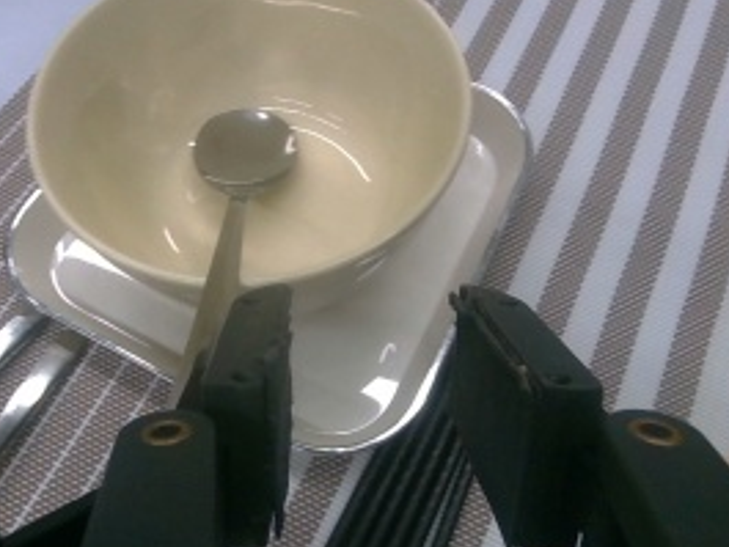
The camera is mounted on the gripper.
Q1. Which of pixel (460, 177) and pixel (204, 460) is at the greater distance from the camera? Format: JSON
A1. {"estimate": "pixel (460, 177)"}

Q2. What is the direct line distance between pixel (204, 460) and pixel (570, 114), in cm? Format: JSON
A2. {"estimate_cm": 23.4}

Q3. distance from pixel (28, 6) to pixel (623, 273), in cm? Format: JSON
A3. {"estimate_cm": 28.4}

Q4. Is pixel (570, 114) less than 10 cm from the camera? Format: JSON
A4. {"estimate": false}

